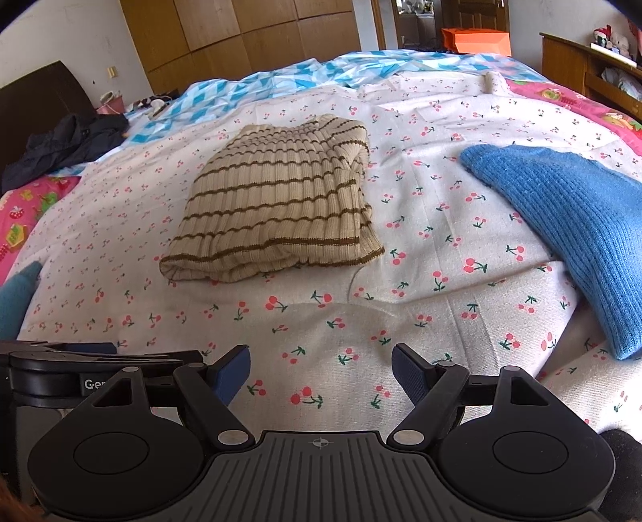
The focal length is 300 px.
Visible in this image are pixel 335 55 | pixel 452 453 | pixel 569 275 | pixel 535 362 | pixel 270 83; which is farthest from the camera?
pixel 335 55

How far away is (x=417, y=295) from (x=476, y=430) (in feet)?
0.528

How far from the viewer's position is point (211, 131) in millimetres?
490

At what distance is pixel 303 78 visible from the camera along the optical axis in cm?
68.7

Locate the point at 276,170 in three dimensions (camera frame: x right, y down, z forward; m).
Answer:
(-0.043, -0.100, 0.267)

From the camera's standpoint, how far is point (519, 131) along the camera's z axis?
31.6cm

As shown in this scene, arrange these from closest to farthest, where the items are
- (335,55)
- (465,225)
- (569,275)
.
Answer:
1. (569,275)
2. (465,225)
3. (335,55)

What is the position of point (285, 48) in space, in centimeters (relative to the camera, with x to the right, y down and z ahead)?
(-26.6, -169.6, 172.8)

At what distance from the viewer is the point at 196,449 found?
50 mm

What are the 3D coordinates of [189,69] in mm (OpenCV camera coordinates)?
(-1025, -1611, 1738)

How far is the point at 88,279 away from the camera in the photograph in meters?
0.300

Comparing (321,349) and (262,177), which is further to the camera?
(262,177)

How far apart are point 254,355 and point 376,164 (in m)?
0.263

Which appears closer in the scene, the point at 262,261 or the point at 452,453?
the point at 452,453

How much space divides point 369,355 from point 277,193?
16.1 centimetres

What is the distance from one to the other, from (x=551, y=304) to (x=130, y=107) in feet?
6.890

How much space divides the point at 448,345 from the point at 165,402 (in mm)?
153

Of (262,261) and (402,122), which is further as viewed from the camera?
(402,122)

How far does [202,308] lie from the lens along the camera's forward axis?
24.1 cm

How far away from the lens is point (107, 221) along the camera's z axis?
1.285 feet

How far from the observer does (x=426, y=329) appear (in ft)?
0.595

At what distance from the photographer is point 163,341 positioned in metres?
0.222

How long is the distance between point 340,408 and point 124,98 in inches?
91.84
